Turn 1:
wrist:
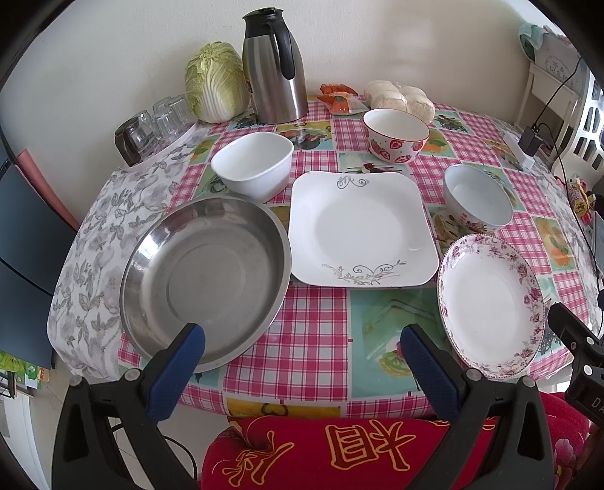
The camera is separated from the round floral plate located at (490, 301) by 8.2 inches.
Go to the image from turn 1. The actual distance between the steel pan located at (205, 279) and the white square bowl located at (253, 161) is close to 8.1 inches.
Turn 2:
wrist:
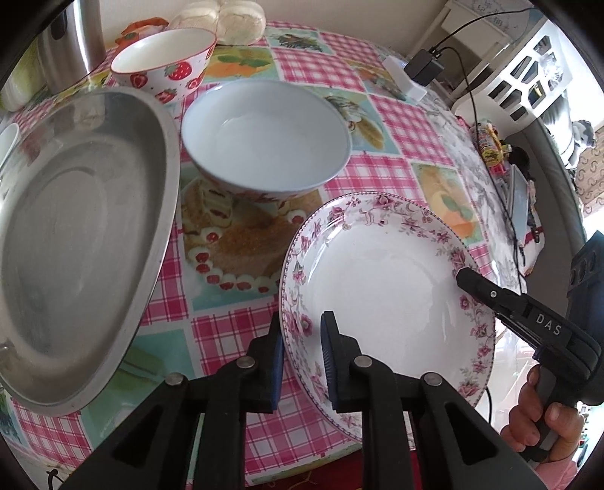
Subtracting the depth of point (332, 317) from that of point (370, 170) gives 4.1 inches.
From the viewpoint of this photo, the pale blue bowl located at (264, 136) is 6.3 inches away.
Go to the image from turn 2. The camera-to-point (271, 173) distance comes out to 6.1 inches.
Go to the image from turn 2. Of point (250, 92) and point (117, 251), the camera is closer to point (117, 251).
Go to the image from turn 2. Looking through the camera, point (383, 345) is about 5.9 inches away.
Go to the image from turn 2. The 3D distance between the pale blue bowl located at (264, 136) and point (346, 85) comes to 7.9 inches.
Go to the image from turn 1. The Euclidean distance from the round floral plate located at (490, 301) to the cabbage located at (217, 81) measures 24.3 inches.
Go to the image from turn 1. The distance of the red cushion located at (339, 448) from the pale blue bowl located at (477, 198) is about 13.7 inches.
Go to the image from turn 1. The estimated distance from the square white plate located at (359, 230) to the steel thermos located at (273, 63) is 14.5 inches.
